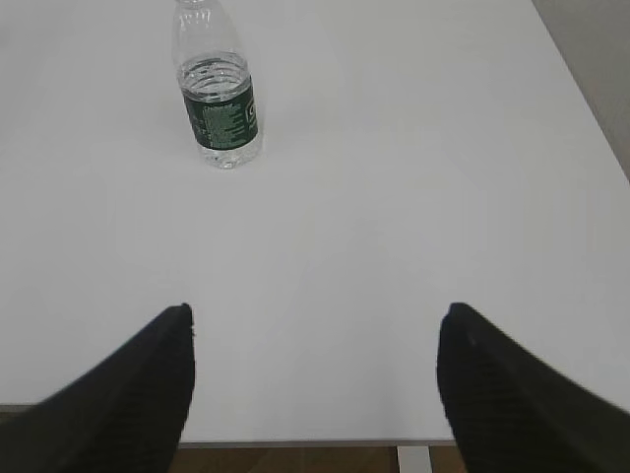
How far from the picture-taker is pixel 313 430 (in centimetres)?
31.1

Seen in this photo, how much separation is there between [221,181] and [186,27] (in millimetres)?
136

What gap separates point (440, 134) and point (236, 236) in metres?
0.228

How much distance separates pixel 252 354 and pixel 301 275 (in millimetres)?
73

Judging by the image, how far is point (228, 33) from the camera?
381 mm

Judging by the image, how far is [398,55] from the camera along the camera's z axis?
562 millimetres

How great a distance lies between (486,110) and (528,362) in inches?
18.07

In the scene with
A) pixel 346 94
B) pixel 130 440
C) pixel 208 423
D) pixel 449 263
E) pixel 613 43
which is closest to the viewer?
pixel 130 440

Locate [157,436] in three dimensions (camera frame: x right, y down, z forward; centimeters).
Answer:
(-2.9, 3.9, 8.8)

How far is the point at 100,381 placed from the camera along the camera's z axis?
0.081 m

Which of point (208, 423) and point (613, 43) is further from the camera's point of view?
point (613, 43)

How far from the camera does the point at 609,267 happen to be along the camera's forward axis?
0.385m

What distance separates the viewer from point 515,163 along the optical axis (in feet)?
1.497

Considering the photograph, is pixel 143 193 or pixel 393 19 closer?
pixel 143 193

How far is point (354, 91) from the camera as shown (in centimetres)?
52.5

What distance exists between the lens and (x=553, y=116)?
0.496 meters

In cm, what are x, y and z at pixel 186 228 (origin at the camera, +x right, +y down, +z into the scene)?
(-11.1, 0.8, 41.2)

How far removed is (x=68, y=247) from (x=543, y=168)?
423 mm

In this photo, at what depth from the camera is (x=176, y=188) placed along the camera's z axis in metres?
0.439

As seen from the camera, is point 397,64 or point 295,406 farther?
point 397,64

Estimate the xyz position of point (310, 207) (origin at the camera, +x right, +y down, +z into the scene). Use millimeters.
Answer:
(-6, -10, 426)

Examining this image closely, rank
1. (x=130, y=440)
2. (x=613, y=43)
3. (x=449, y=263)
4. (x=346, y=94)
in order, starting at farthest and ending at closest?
(x=613, y=43) > (x=346, y=94) > (x=449, y=263) > (x=130, y=440)

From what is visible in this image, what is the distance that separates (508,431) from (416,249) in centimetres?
31.8
